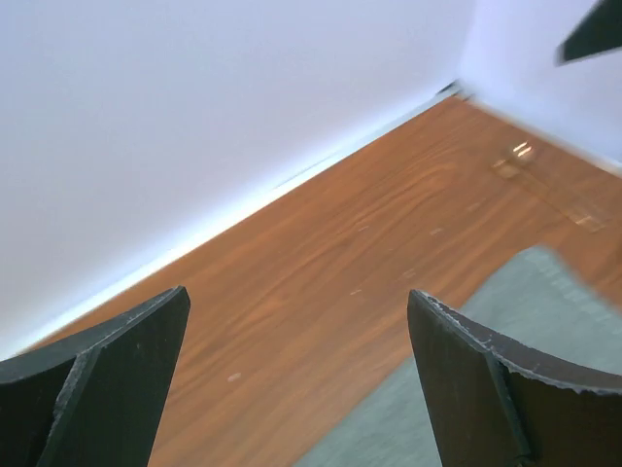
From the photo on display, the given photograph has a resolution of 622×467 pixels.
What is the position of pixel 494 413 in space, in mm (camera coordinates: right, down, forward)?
(37, 37, 79)

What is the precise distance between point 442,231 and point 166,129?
41.8cm

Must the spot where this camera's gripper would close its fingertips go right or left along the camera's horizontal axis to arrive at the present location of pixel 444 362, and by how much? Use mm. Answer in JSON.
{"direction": "right", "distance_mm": 45}

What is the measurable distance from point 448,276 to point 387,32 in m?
0.411

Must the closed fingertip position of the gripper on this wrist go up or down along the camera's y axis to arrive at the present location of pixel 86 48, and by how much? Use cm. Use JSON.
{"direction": "up", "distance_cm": 20.8}

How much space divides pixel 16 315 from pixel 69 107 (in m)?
0.286

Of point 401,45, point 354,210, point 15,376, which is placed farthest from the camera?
point 401,45

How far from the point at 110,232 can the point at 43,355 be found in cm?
47.2

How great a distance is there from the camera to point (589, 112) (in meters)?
0.697

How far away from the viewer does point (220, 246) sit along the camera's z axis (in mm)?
579

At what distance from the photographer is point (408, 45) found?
0.681m

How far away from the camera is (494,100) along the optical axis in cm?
82.2

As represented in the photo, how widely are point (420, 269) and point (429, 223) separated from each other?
3.62 inches

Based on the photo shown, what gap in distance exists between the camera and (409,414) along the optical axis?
0.416m

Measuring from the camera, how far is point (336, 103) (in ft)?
2.119

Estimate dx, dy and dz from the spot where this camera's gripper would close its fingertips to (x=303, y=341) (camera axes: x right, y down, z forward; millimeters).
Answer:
(-9, 108, 329)

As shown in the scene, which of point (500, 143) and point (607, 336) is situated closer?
point (607, 336)

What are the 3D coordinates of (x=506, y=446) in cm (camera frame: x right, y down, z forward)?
(3.7, 4.1, 7.4)

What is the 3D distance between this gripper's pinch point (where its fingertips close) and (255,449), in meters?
0.329

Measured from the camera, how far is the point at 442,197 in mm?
635

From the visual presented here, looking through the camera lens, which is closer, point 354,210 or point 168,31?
point 168,31

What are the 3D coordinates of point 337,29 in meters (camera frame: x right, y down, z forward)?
(0.030, -0.304, 0.553)

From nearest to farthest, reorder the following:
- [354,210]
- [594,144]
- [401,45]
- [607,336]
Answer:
[607,336], [354,210], [401,45], [594,144]

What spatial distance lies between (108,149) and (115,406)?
41.7cm

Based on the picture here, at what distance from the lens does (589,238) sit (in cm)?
57.0

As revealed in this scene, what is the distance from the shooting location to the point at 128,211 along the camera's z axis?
50.3cm

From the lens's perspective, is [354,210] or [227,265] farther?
[354,210]
